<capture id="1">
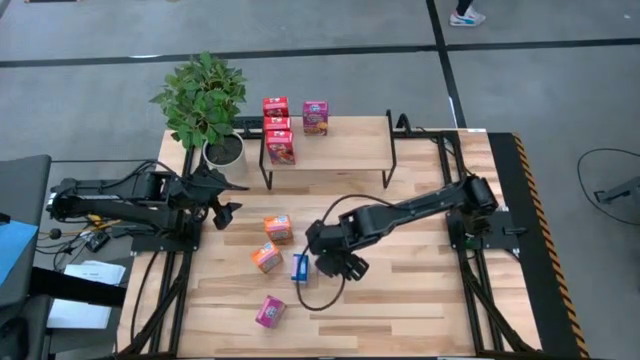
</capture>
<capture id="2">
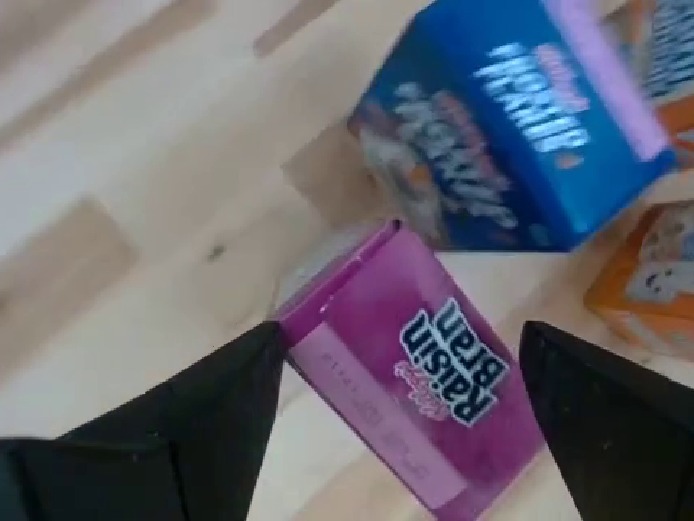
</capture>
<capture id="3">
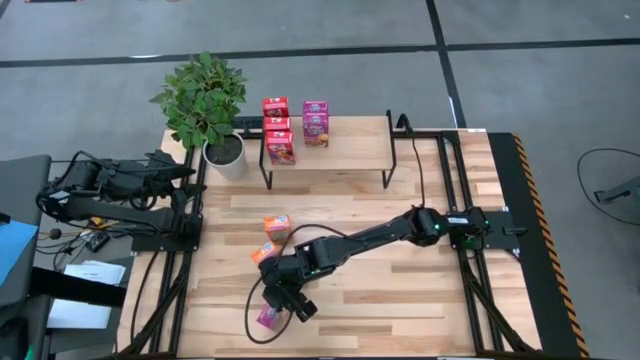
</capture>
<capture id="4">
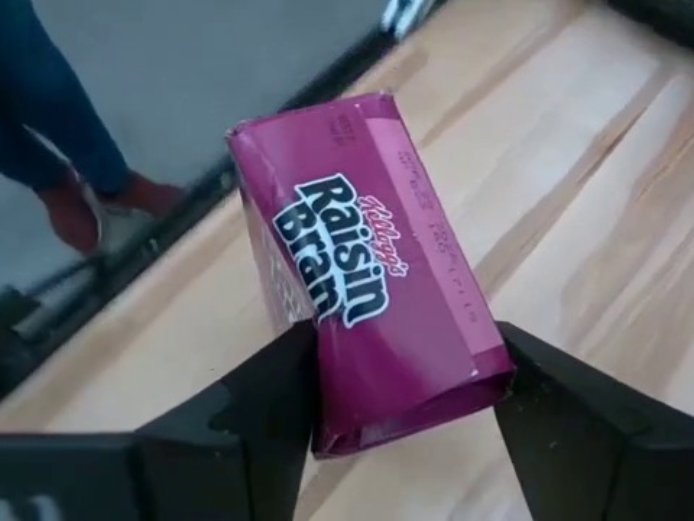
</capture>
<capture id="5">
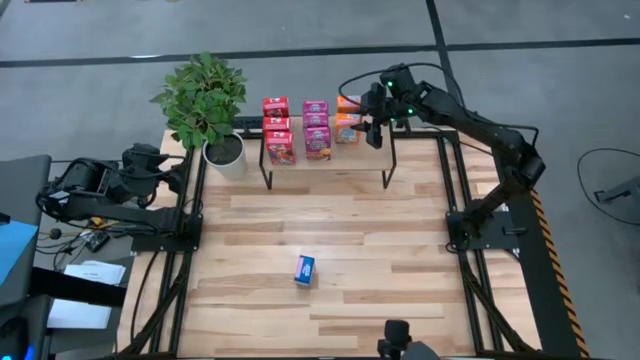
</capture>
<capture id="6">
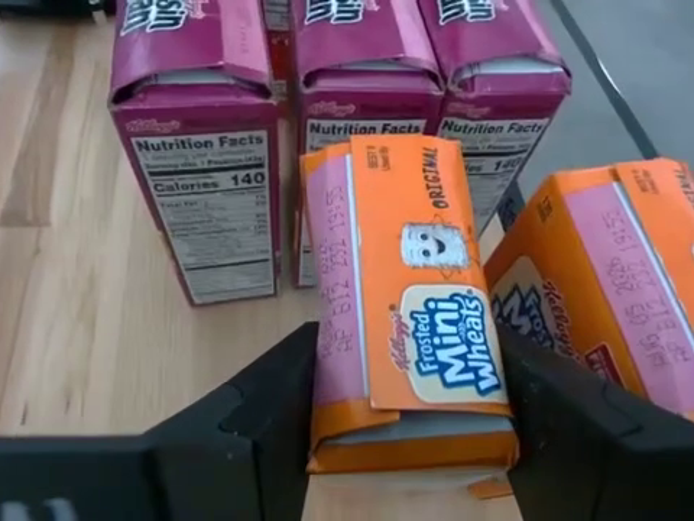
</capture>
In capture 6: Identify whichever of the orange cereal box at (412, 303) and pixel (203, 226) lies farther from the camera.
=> pixel (203, 226)
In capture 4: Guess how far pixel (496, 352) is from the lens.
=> 3.3 in
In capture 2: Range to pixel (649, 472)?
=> 2.5 in
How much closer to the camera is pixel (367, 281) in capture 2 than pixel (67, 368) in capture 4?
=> 4.6 in
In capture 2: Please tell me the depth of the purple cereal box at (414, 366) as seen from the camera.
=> 4.2 in
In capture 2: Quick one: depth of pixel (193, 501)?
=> 2.5 in
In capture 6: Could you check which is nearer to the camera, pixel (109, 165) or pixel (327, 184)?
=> pixel (327, 184)
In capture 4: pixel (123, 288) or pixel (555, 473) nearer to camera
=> pixel (555, 473)
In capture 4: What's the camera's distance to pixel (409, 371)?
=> 3.2 in
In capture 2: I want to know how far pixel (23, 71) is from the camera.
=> 8.0 in
